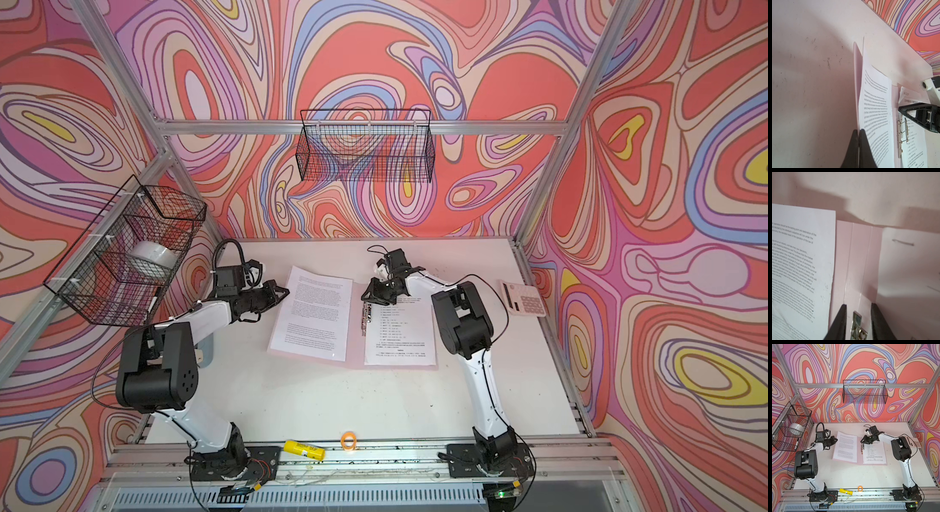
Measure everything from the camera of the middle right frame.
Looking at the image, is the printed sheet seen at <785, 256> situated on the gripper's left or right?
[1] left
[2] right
[1]

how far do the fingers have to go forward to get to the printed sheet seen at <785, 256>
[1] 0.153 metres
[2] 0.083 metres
[2]

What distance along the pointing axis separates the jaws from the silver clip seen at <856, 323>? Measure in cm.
0.7 centimetres

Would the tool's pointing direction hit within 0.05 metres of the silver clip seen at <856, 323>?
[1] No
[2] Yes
[2]

